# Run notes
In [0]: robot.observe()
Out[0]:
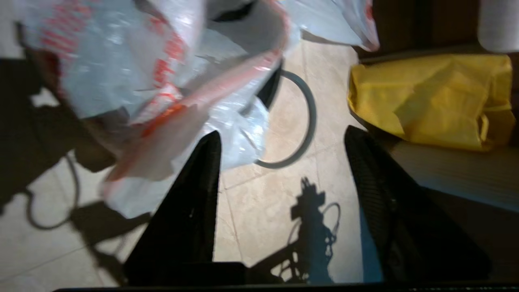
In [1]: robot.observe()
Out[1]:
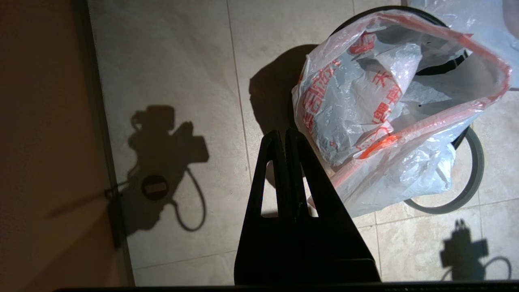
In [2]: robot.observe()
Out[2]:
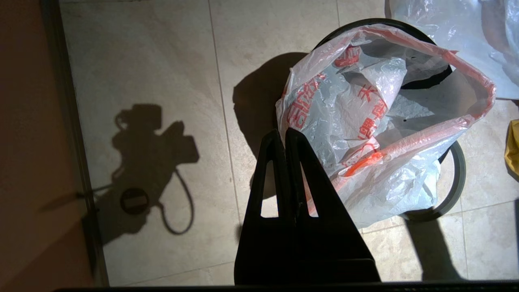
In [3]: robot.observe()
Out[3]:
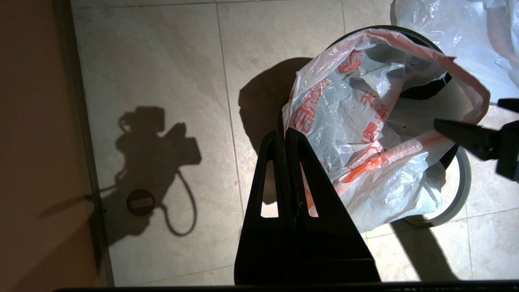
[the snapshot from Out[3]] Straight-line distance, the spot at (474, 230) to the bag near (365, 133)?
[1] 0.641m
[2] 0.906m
1
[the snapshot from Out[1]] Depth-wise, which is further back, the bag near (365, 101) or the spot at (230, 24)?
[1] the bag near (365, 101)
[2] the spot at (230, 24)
2
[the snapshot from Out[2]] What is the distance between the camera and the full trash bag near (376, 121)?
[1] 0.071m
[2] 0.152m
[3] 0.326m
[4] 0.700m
3
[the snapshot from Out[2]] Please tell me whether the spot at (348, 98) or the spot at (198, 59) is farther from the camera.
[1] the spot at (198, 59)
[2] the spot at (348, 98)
1
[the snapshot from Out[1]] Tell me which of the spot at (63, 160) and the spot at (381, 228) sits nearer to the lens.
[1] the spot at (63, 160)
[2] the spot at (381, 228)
1
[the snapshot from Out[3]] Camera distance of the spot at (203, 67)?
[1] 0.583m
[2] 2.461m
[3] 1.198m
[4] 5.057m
1
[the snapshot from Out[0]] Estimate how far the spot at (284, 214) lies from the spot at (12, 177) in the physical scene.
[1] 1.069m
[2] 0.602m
2
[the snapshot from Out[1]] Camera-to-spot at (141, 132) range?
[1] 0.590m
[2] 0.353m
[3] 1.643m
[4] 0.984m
1
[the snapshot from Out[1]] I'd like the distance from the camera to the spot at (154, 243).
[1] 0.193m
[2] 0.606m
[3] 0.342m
2
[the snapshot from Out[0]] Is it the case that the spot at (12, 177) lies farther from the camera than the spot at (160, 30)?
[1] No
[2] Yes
2
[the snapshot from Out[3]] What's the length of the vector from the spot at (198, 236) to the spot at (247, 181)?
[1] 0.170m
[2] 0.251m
1
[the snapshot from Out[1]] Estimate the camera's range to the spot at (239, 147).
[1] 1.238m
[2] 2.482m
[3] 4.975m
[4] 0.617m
4
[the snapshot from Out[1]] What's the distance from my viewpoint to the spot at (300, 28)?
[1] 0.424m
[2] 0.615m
2
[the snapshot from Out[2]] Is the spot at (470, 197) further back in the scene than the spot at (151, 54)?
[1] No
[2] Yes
2
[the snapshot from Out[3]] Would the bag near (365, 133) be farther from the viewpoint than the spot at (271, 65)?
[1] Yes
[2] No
2
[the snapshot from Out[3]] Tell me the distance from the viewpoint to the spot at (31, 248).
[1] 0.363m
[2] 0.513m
1
